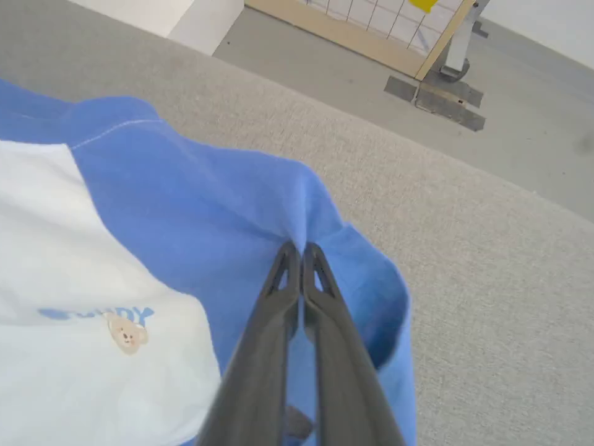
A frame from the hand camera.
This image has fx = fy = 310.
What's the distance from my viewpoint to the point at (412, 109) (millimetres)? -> around 726 mm
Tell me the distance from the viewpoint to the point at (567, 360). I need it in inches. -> around 9.0 in
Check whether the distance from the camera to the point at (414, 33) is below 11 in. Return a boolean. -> false
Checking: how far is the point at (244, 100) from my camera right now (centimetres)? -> around 26.5 cm
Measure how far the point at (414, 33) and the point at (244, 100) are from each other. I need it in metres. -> around 0.566 m
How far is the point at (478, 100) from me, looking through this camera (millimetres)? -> around 751 mm
